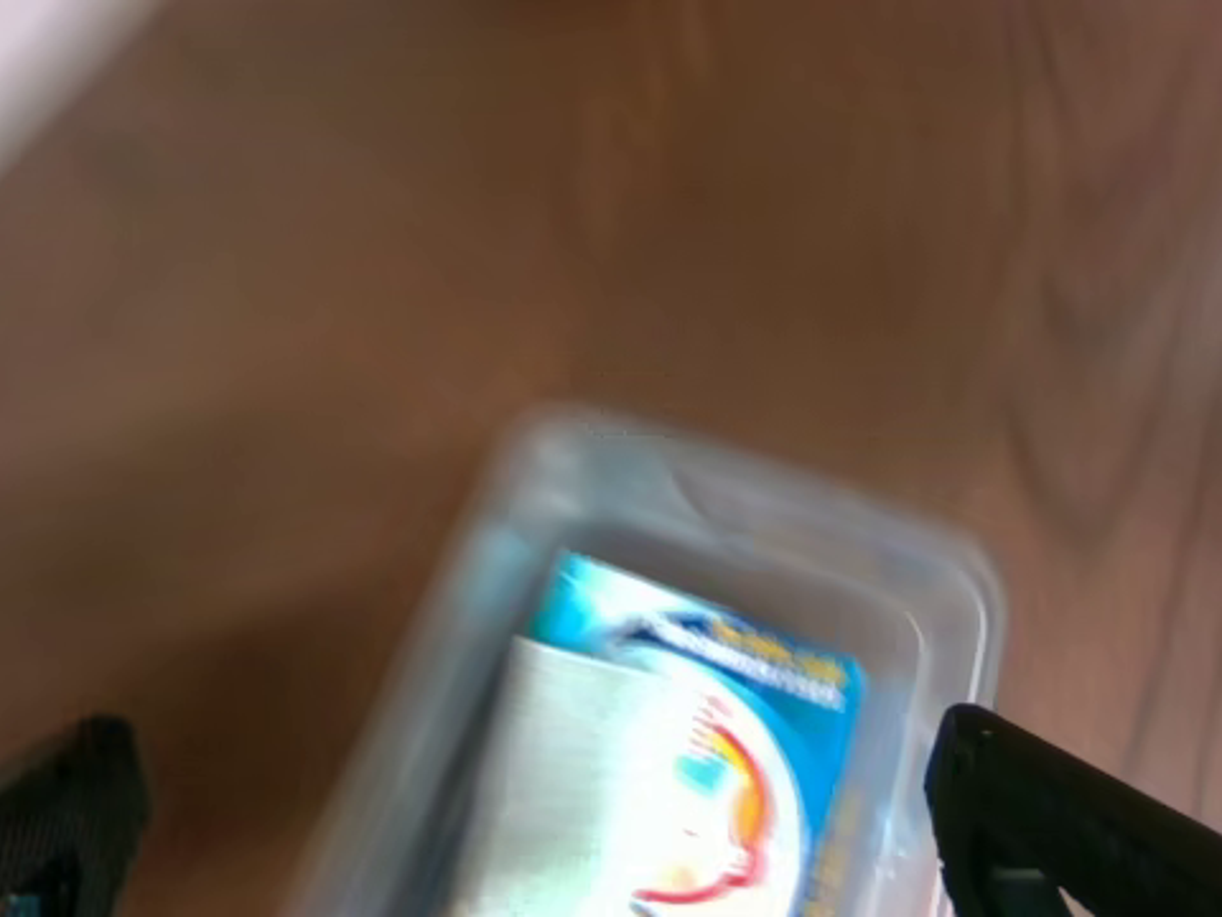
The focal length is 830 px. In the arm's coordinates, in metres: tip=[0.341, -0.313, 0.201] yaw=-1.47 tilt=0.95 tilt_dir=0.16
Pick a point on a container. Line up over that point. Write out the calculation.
Container: pixel (614, 487)
Going straight down, the gripper lands at: (550, 838)
Offset right in the image: about 0.026 m
Offset up in the image: about 0.136 m
Image right, in the arm's axes = (cos(yaw), sin(yaw)) = (cos(-1.47), sin(-1.47)) = (0.101, -0.995)
Image up, in the arm's axes = (-sin(yaw), cos(yaw)) = (0.995, 0.101)
Move = offset right * image right + offset up * image up = 0.026 * (0.101, -0.995) + 0.136 * (0.995, 0.101) = (0.138, -0.012) m
Target = tip + move = (0.341, -0.313) + (0.138, -0.012) = (0.479, -0.325) m
Length of the move = sqrt(0.138^2 + (-0.012)^2) = 0.139 m
Lined up to begin with (within 0.02 m)? 0.139 >= 0.02, so no
